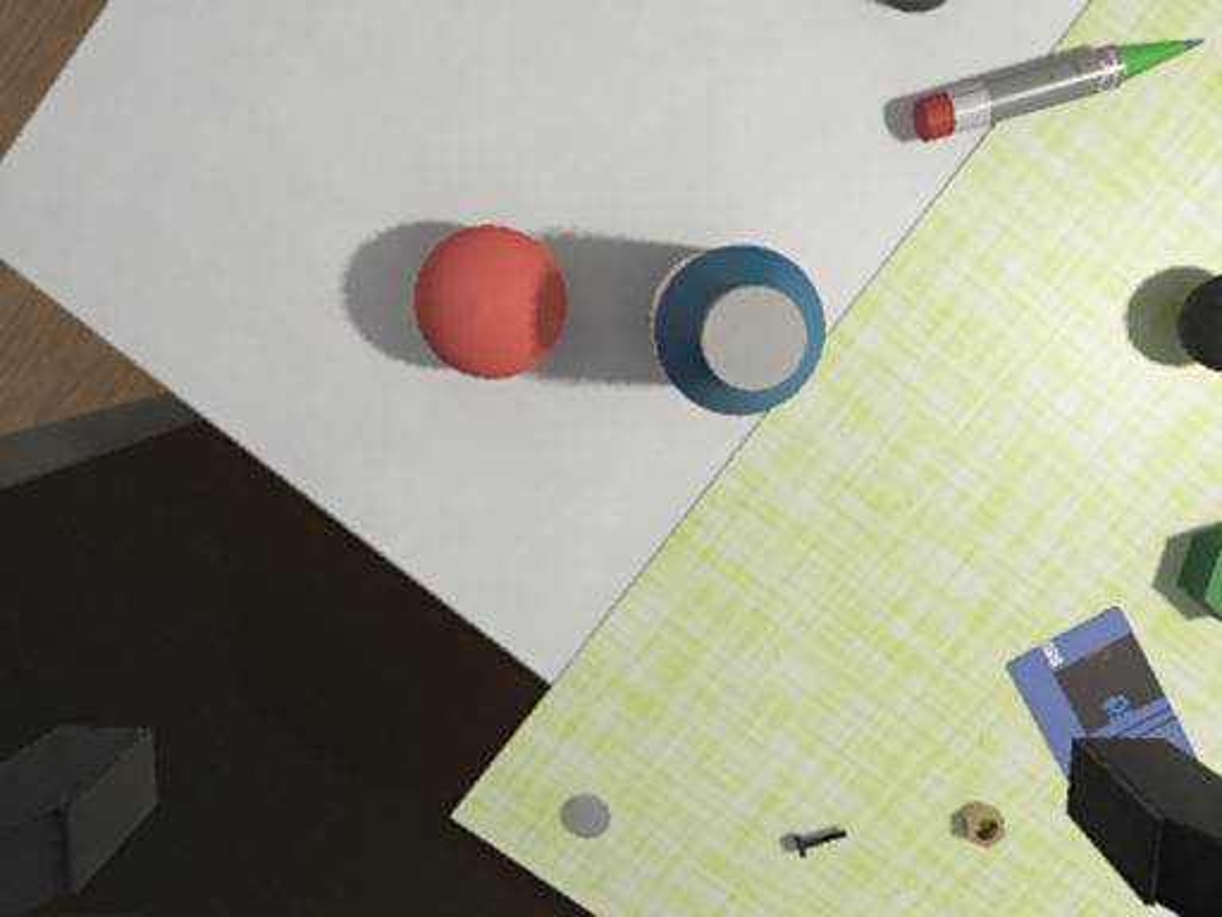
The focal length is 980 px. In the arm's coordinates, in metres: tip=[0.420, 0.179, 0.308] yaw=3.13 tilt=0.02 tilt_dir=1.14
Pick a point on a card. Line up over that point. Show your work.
Card: at (1094, 688)
Where the gripper would land: (619, 405)
Gap right in the image: about 0.206 m
Gap up in the image: about -0.122 m
Image right, in the arm's axes = (cos(yaw), sin(yaw)) = (cos(3.13), sin(3.13)) = (-1.000, 0.012)
Image up, in the arm's axes = (-sin(yaw), cos(yaw)) = (-0.012, -1.000)
Move = gap right * image right + gap up * image up = 0.206 * (-1.000, 0.012) + (-0.122) * (-0.012, -1.000) = (-0.205, 0.124) m
Target = tip + move = (0.420, 0.179) + (-0.205, 0.124) = (0.215, 0.303) m
Distance to move = sqrt((-0.205)^2 + 0.124^2) = 0.240 m
Lined up before the move (within 0.02 m)? 0.240 >= 0.02, so no
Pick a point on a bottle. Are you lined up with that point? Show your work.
Bottle: at (738, 328)
Where the gripper would land: (619, 405)
Gap right in the image: about 0.035 m
Gap up in the image: about 0.038 m
Image right, in the arm's axes = (cos(yaw), sin(yaw)) = (cos(3.13), sin(3.13)) = (-1.000, 0.012)
Image up, in the arm's axes = (-sin(yaw), cos(yaw)) = (-0.012, -1.000)
Move = gap right * image right + gap up * image up = 0.035 * (-1.000, 0.012) + 0.038 * (-0.012, -1.000) = (-0.035, -0.038) m
Target = tip + move = (0.420, 0.179) + (-0.035, -0.038) = (0.385, 0.141) m
Distance to move = sqrt((-0.035)^2 + (-0.038)^2) = 0.052 m
Lined up (within 0.02 m)? 0.052 >= 0.02, so no
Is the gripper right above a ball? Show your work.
Ball: at (490, 302)
Where the gripper would land: (619, 405)
Gap right in the image: about -0.046 m
Gap up in the image: about 0.043 m
Image right, in the arm's axes = (cos(yaw), sin(yaw)) = (cos(3.13), sin(3.13)) = (-1.000, 0.012)
Image up, in the arm's axes = (-sin(yaw), cos(yaw)) = (-0.012, -1.000)
Move = gap right * image right + gap up * image up = -0.046 * (-1.000, 0.012) + 0.043 * (-0.012, -1.000) = (0.045, -0.044) m
Target = tip + move = (0.420, 0.179) + (0.045, -0.044) = (0.465, 0.135) m
Distance to move = sqrt(0.045^2 + (-0.044)^2) = 0.063 m
Lined up (within 0.02 m)? 0.063 >= 0.02, so no
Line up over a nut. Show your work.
Nut: at (984, 834)
Where the gripper would land: (619, 405)
Gap right in the image: about 0.163 m
Gap up in the image: about -0.189 m
Image right, in the arm's axes = (cos(yaw), sin(yaw)) = (cos(3.13), sin(3.13)) = (-1.000, 0.012)
Image up, in the arm's axes = (-sin(yaw), cos(yaw)) = (-0.012, -1.000)
Move = gap right * image right + gap up * image up = 0.163 * (-1.000, 0.012) + (-0.189) * (-0.012, -1.000) = (-0.161, 0.191) m
Target = tip + move = (0.420, 0.179) + (-0.161, 0.191) = (0.259, 0.370) m
Distance to move = sqrt((-0.161)^2 + 0.191^2) = 0.250 m
Lined up before the move (within 0.02 m)? 0.250 >= 0.02, so no
